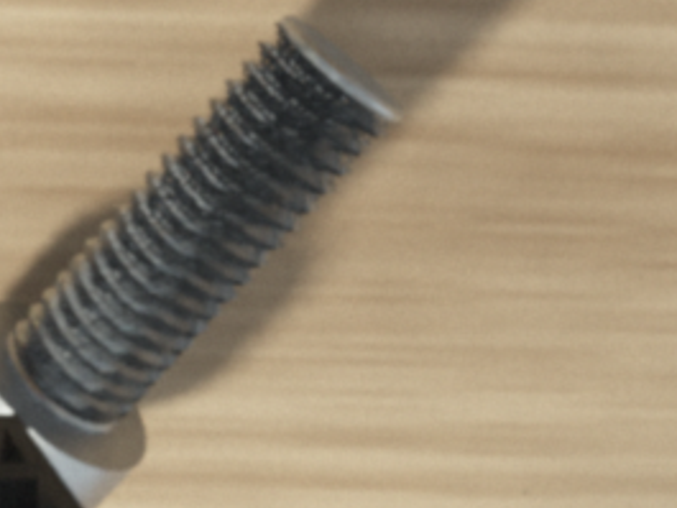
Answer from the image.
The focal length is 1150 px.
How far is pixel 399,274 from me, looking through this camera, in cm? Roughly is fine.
18 cm.
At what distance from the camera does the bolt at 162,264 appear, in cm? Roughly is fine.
14 cm.
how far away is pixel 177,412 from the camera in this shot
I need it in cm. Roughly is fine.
18 cm.
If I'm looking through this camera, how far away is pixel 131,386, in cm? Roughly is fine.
15 cm.
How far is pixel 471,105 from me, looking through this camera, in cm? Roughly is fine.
17 cm.
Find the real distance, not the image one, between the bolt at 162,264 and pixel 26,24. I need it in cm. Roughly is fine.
4 cm.
